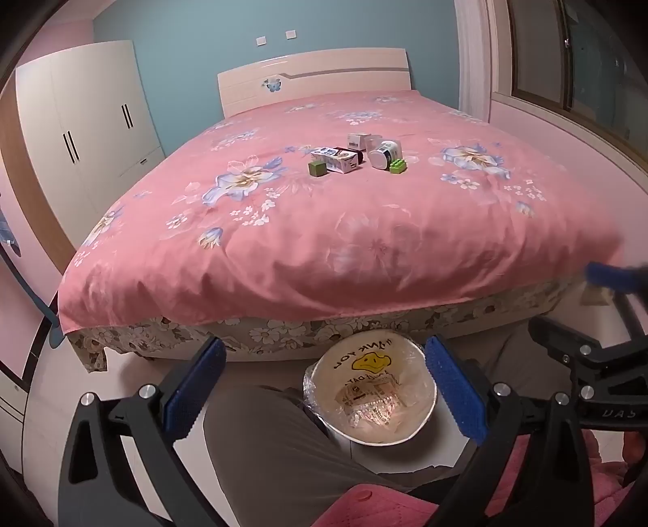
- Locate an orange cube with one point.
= not in frame
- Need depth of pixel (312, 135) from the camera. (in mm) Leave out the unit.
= 804
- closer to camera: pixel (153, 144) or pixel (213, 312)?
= pixel (213, 312)
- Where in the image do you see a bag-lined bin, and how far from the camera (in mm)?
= (364, 357), 583 millimeters
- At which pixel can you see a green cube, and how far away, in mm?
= (317, 168), 516 millimeters
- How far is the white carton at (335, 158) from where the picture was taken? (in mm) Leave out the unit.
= 506
